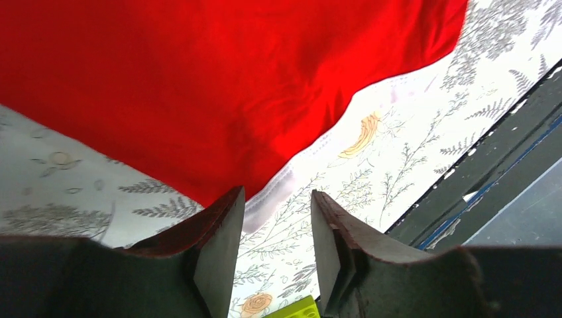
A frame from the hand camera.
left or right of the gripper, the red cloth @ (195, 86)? left
